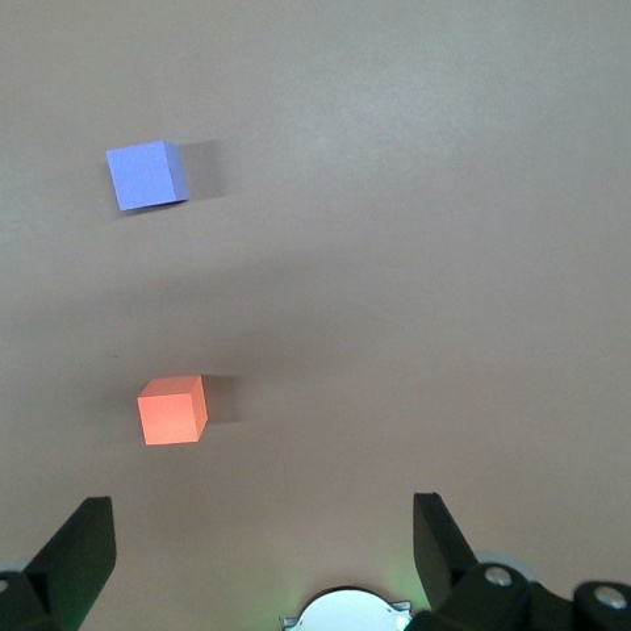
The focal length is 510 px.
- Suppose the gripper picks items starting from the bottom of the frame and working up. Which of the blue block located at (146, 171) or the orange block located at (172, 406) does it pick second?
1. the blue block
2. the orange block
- 1. the blue block
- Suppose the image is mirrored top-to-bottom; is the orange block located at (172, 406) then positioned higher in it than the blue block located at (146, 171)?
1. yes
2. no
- 1. yes
